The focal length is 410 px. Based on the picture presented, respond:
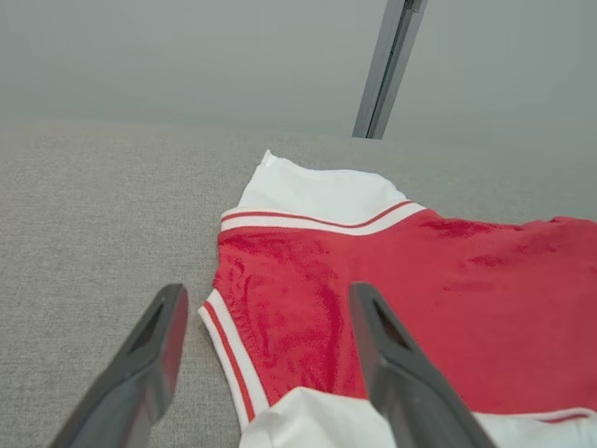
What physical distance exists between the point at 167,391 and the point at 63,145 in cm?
35.2

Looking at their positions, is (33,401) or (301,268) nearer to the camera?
(33,401)

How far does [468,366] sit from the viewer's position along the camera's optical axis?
0.712 feet

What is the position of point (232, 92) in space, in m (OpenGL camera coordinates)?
(-0.116, 0.227, -0.728)

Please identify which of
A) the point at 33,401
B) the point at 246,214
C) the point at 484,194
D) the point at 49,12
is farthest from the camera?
the point at 49,12

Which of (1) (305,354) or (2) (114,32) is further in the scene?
(2) (114,32)

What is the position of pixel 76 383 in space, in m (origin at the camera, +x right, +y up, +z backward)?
(-0.102, -0.073, -0.174)

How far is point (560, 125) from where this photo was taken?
873mm

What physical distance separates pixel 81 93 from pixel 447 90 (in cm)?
65.2

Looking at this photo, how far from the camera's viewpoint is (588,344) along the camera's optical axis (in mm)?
242

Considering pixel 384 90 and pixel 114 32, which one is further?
pixel 384 90

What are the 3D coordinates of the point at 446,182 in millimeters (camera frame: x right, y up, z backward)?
(142, 39, -402)

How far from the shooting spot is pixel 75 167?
32.6cm

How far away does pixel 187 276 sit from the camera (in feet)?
0.782

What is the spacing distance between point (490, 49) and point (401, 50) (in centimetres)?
16.4

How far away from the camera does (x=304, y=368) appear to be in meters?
0.197

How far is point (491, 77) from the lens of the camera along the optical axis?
2.614 ft

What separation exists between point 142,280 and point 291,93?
1.913 ft

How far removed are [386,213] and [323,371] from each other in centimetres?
14.7

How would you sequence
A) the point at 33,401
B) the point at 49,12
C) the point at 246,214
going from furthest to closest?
1. the point at 49,12
2. the point at 246,214
3. the point at 33,401

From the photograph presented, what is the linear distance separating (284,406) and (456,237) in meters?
0.202

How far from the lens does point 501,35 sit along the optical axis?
29.69 inches

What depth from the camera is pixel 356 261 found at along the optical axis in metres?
0.266
